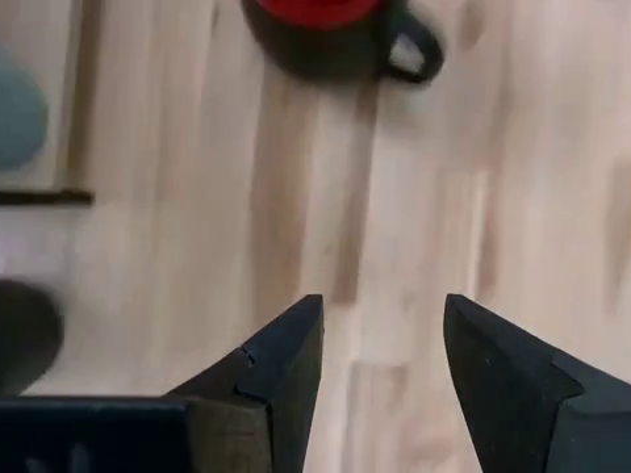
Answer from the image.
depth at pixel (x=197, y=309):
32.7cm
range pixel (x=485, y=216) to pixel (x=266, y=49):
20.9cm
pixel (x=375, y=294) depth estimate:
31.9cm
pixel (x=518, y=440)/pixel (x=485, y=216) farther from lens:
pixel (x=485, y=216)
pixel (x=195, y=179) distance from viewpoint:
32.9cm
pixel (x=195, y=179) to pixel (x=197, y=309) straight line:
9.8cm
